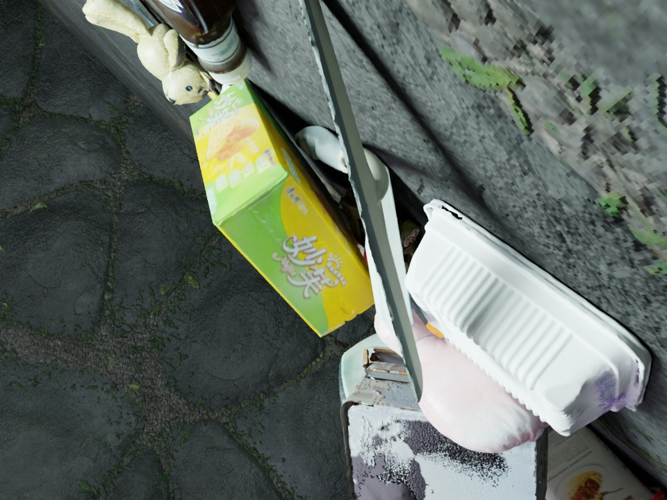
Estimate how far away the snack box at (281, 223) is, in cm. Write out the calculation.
Edges: (203, 106), (343, 324)
Real span ≈ 23.6 cm
Apparent span = √((343 - 203)² + (324 - 106)²) = 259 px
Focal length ≈ 640 px
Depth = focal length · real span / apparent span = 640 · 23.6 / 259 = 58.3 cm
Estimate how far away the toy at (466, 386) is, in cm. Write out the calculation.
Edges: (374, 316), (521, 444)
Real span ≈ 15.8 cm
Apparent span = √((521 - 374)² + (444 - 316)²) = 195 px
Depth = focal length · real span / apparent span = 640 · 15.8 / 195 = 51.9 cm
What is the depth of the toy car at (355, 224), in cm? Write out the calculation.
Edges: (340, 198), (420, 241)
Real span ≈ 8.4 cm
Apparent span = √((420 - 340)² + (241 - 198)²) = 91 px
Depth = focal length · real span / apparent span = 640 · 8.4 / 91 = 59.1 cm
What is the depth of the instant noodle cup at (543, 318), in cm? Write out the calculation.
Edges: (414, 252), (635, 409)
Real span ≈ 18.5 cm
Apparent span = √((635 - 414)² + (409 - 252)²) = 271 px
Depth = focal length · real span / apparent span = 640 · 18.5 / 271 = 43.7 cm
